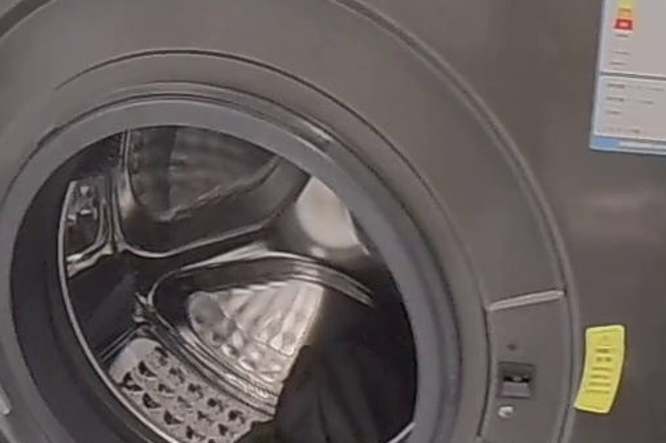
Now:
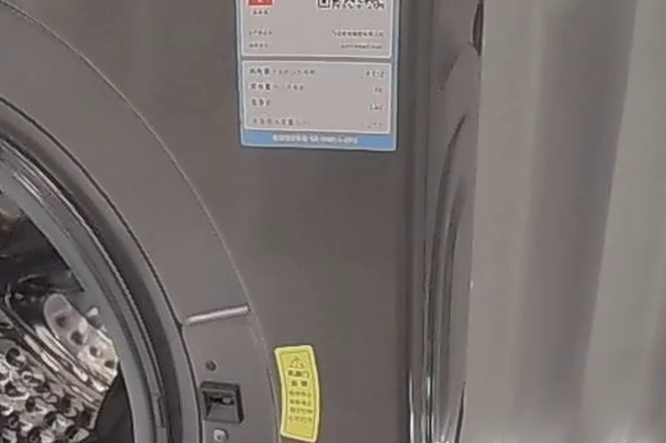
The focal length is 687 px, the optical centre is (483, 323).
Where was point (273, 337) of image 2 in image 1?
[586, 318]
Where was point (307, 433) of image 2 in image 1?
[601, 405]
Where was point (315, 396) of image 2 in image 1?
[616, 371]
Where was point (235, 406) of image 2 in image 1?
[527, 384]
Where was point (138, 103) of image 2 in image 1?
[488, 106]
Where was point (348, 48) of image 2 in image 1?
out of view
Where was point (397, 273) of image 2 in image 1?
out of view
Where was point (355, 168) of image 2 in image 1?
out of view
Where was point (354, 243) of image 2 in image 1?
out of view
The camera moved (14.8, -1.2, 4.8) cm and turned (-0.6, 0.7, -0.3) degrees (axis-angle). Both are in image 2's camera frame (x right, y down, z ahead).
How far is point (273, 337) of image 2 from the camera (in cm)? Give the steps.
Match in image 1: (586, 318)
Lens distortion: small
Corrected for the turn = (586, 318) rotated by (0.6, -0.7, 0.3) degrees = (577, 311)
Shift in x = 577 - 273 = 304 px
Pixels from centre = 577 - 483 = 94 px
Depth = (focal length * move right - pixels from centre * move ahead) / shift = (687 * 14.8 - 94 * 4.8) / 304 = (10167.6 - 451.2) / 304 = 9716.4 / 304 = 32.0 cm
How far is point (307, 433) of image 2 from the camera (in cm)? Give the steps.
Match in image 1: (601, 405)
Lens distortion: small
Corrected for the turn = (601, 405) rotated by (0.6, -0.7, 0.3) degrees = (592, 398)
Shift in x = 592 - 307 = 285 px
Pixels from centre = 592 - 483 = 109 px
Depth = (focal length * move right - pixels from centre * move ahead) / shift = (687 * 14.8 - 109 * 4.8) / 285 = (10167.6 - 523.2) / 285 = 9644.4 / 285 = 33.8 cm
